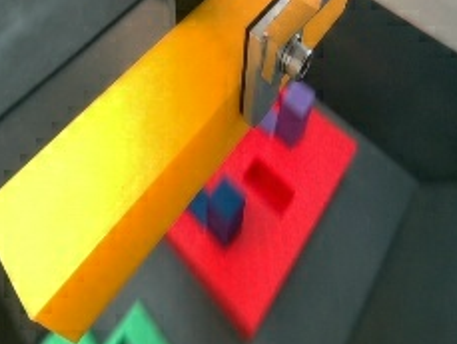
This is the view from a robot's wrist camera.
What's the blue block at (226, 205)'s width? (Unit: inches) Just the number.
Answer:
1.4
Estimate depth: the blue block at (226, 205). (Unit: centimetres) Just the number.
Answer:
32.0
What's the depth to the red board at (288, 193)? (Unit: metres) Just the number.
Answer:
0.401
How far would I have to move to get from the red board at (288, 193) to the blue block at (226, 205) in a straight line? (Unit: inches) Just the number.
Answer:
4.6
